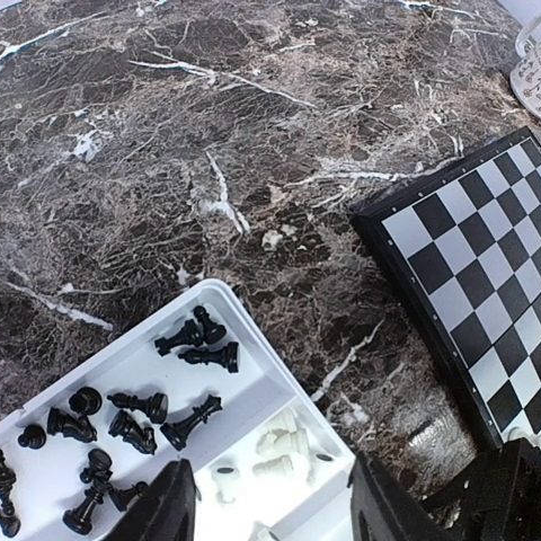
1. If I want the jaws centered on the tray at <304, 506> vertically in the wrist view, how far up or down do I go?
About 0.140 m down.
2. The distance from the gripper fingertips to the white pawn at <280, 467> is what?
It's 0.144 m.
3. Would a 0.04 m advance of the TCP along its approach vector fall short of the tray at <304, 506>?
yes
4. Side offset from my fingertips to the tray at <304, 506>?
Close to 0.023 m right.
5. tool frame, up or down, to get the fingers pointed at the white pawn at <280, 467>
It's down.
